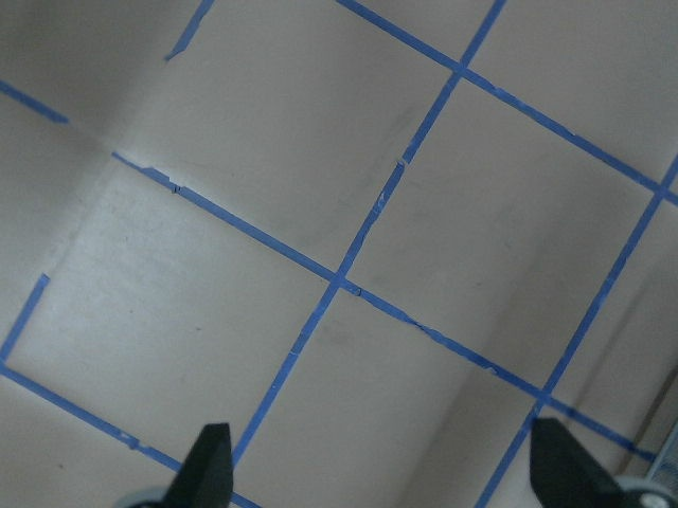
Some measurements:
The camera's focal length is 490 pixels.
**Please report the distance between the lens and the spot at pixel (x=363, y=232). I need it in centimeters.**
About 48 centimeters

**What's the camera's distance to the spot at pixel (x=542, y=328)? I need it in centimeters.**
About 49 centimeters

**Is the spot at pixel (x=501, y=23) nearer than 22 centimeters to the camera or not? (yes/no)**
No

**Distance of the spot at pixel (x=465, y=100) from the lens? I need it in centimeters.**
About 48 centimeters

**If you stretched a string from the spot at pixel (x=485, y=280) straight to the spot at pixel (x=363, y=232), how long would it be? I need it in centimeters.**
About 13 centimeters

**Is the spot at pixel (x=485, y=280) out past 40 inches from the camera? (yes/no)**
No

